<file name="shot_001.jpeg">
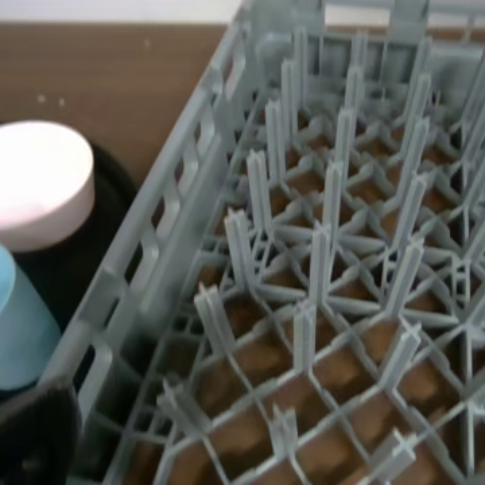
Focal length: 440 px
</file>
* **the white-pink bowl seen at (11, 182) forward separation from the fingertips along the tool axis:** 307 mm
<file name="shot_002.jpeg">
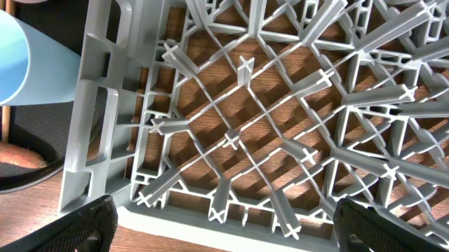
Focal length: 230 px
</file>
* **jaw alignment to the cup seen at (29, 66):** 151 mm to the left / 40 mm up
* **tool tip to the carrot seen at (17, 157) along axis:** 148 mm
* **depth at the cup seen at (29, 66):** 176 mm
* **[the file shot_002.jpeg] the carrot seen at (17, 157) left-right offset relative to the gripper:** 237 mm to the left
